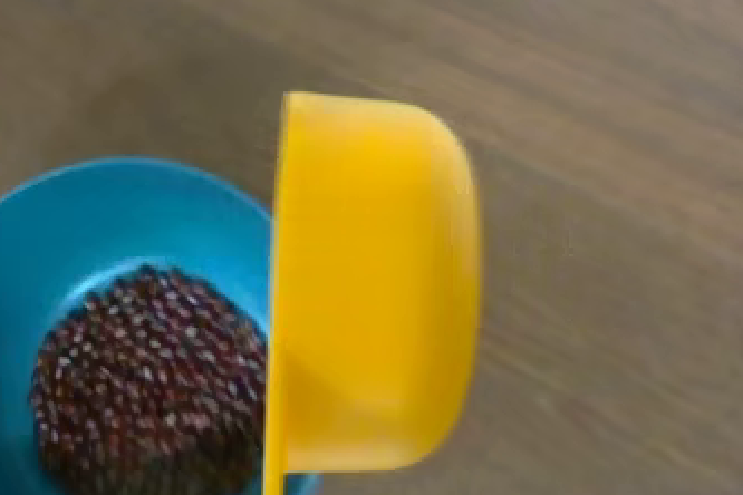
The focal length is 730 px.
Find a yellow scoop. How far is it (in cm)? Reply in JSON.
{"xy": [373, 204], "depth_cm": 10.4}
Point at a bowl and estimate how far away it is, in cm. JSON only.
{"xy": [112, 215], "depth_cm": 30.3}
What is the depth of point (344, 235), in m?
0.102
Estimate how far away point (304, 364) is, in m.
0.100
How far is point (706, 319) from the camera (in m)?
0.334
